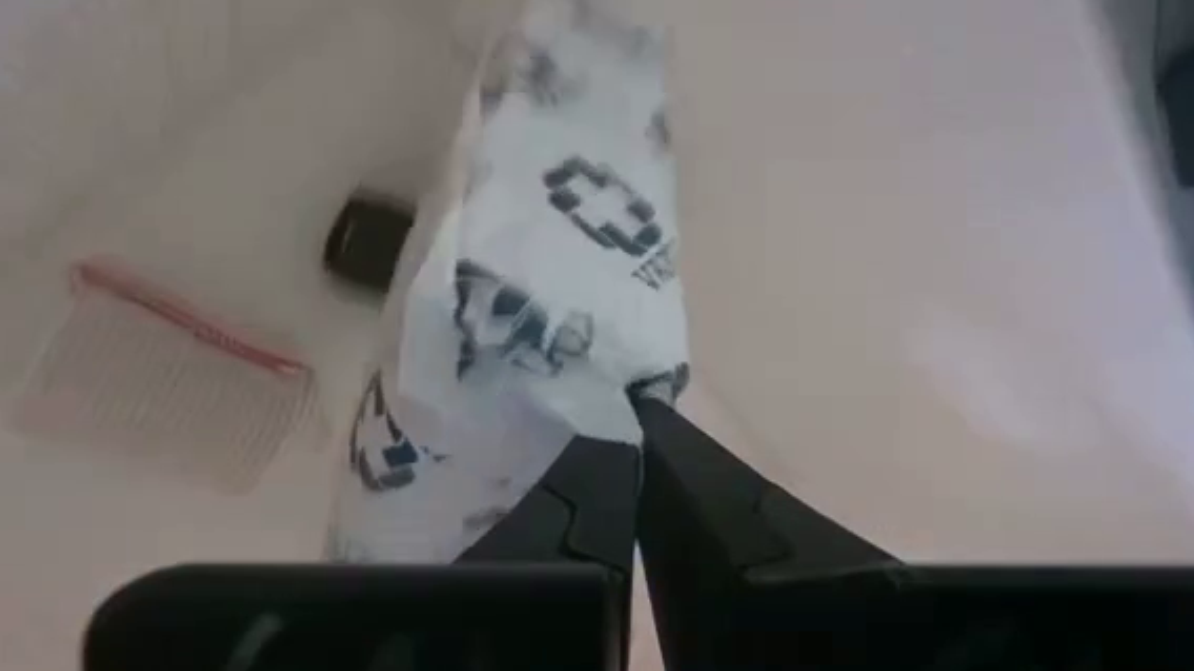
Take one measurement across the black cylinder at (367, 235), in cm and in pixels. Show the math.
Real size ~ 4.0 cm
Edge pixels: (350, 282), (383, 194)
Size in pixels = sqrt((383 - 350)**2 + (282 - 194)**2) = 94 px
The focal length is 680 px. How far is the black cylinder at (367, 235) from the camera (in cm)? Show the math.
Distance from the camera = focal length * real size / size in pixels = 680 * 4.0 / 94 = 28.9 cm
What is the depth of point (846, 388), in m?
0.30
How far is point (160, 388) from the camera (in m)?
0.25
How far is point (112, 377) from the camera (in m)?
0.25
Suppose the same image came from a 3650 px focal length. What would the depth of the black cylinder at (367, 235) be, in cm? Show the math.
Distance from the camera = focal length * real size / size in pixels = 3650 * 4.0 / 94 = 155.3 cm
